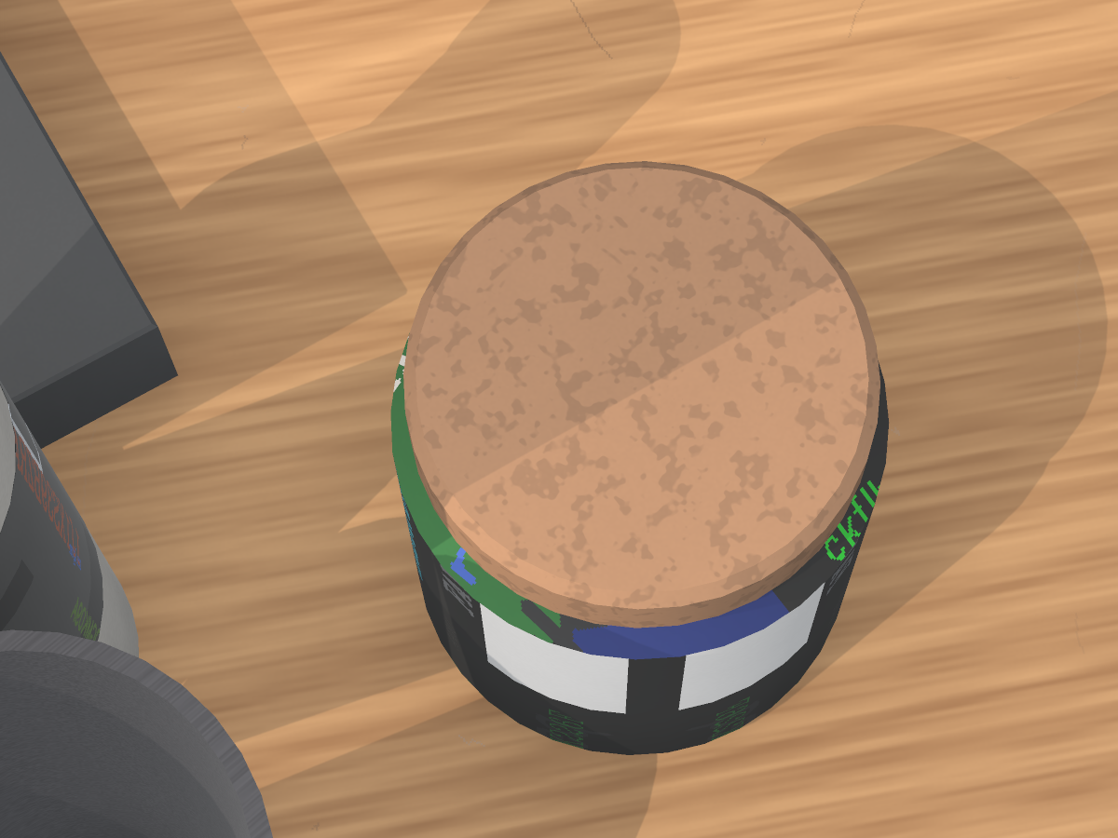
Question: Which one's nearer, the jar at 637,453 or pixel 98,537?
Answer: jar at 637,453

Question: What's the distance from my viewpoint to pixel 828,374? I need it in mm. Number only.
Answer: 416

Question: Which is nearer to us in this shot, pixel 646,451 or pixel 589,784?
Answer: pixel 646,451

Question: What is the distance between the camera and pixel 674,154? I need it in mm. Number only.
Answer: 534

